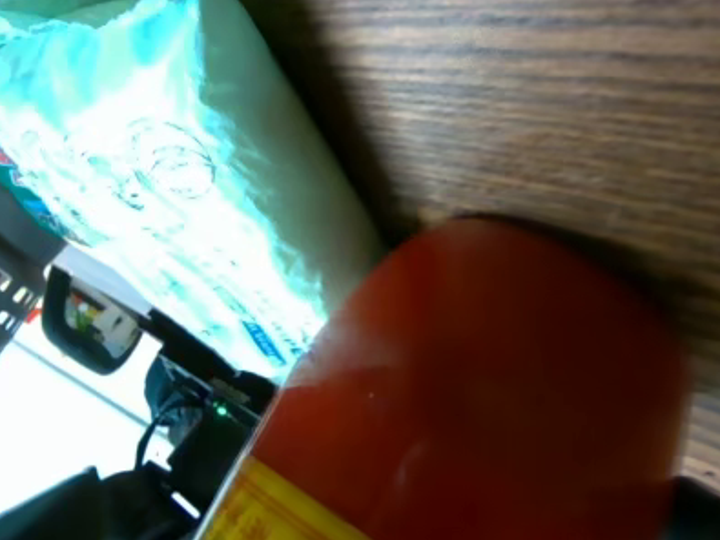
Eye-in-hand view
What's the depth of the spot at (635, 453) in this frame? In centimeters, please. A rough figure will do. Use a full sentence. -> The spot at (635, 453) is at a depth of 8 centimeters.
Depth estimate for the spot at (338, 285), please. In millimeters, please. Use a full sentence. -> Relative to the camera, the spot at (338, 285) sits at a depth of 112 millimeters.
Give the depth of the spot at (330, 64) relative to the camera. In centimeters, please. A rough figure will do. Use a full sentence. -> The camera sees the spot at (330, 64) at a depth of 9 centimeters.
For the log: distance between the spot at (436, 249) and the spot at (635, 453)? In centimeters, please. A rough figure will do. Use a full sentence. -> From the spot at (436, 249) to the spot at (635, 453) it is 4 centimeters.
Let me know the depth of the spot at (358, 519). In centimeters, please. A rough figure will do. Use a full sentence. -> The range from the camera to the spot at (358, 519) is 7 centimeters.
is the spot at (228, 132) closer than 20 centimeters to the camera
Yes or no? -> Yes.
